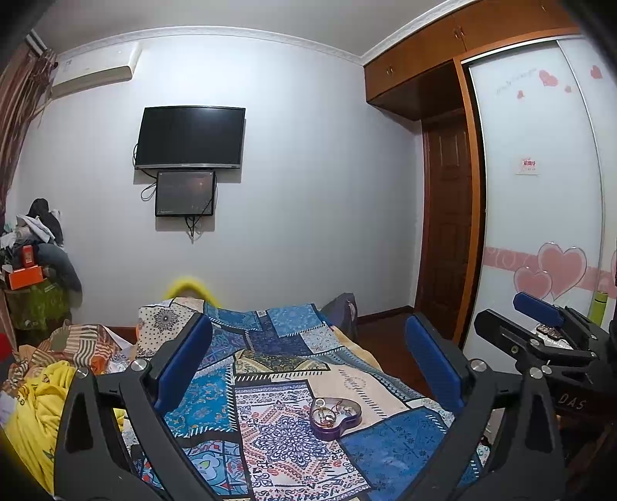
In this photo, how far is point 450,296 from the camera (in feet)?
5.93

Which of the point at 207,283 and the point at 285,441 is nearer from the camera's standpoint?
the point at 285,441

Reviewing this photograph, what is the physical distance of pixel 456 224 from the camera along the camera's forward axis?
5.726ft

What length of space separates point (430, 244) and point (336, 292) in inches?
39.95

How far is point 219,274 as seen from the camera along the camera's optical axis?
1524 mm

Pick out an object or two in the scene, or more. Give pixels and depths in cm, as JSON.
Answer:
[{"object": "wooden door", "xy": [447, 231], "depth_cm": 185.2}, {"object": "TV", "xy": [191, 137], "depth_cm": 125.8}, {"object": "patchwork blanket", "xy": [269, 442], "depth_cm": 30.3}, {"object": "purple heart-shaped tin", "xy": [335, 417], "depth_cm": 36.1}]

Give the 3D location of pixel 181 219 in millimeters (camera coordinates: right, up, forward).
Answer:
(-832, 192, 1377)

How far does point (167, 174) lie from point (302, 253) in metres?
1.09

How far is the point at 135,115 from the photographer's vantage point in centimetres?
111.4

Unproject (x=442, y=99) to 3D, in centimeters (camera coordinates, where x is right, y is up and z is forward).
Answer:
(111.2, 124.6, 146.3)

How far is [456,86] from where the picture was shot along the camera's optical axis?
1.20 m

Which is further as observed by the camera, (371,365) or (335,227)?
(335,227)

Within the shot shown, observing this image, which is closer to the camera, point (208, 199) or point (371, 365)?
point (371, 365)

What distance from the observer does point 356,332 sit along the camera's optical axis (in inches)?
65.95

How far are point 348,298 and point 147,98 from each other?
2.10 m

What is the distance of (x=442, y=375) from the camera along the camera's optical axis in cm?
7.6

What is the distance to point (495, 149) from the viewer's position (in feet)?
2.92

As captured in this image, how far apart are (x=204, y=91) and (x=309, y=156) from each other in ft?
3.08
